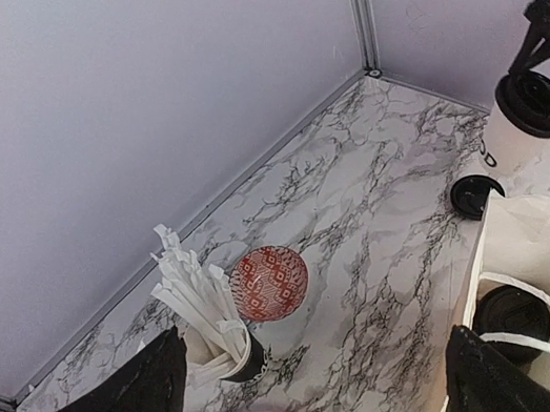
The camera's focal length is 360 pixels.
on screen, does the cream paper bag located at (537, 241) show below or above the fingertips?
Above.
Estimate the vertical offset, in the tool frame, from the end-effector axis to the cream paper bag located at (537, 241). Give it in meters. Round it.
0.08 m down.
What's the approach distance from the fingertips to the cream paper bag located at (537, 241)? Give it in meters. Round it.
Approximately 0.15 m.
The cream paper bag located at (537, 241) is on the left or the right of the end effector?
Right.
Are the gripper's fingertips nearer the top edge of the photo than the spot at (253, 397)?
Yes.
